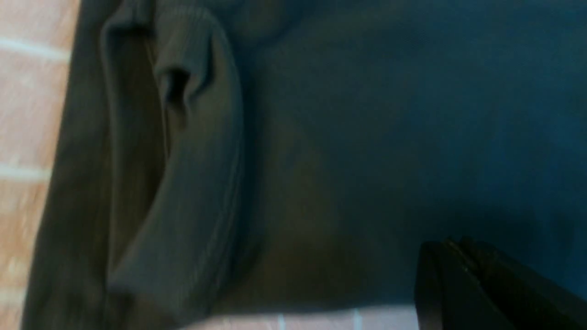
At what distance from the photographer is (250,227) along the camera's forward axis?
18.1 cm

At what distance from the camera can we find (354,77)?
7.73 inches

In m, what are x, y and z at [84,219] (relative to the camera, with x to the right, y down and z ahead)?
(-0.078, 0.018, 0.153)

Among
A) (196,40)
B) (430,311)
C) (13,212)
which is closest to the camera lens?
(430,311)

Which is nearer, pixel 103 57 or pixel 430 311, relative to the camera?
pixel 430 311

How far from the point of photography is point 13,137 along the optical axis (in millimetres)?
141

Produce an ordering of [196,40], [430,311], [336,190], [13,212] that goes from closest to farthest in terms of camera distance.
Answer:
1. [430,311]
2. [13,212]
3. [196,40]
4. [336,190]

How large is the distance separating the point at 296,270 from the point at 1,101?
5.04 inches

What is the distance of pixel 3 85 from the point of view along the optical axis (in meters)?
0.138

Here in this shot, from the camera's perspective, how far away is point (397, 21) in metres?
0.201

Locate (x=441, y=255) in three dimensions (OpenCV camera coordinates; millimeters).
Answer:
(37, 22, 105)

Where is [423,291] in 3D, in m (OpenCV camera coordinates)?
(0.034, 0.033, 0.111)

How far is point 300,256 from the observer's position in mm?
185

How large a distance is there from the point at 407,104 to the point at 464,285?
0.412 feet

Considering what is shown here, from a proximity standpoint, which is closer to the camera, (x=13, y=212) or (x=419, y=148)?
(x=13, y=212)

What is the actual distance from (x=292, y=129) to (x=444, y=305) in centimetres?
11.2

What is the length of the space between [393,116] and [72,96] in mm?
137

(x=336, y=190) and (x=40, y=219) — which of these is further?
(x=336, y=190)

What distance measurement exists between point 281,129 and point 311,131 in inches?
0.56

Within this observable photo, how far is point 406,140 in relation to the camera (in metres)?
0.203

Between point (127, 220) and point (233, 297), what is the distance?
0.054m

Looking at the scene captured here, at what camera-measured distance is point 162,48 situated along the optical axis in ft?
0.534

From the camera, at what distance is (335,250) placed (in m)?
0.190
